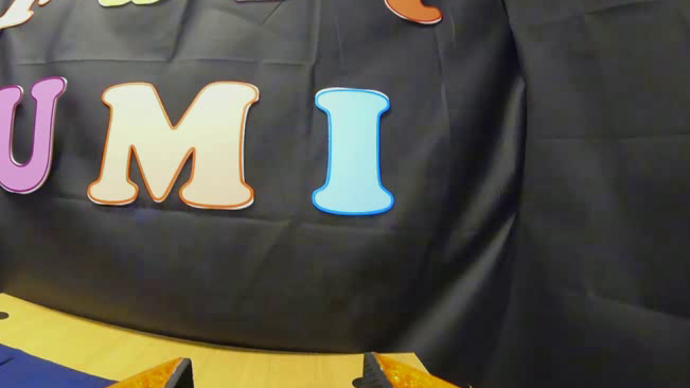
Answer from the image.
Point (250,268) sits 0.62m from the camera.
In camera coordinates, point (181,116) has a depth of 0.59m.
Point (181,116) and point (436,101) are 0.54m apart.
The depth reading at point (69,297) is 0.54m.
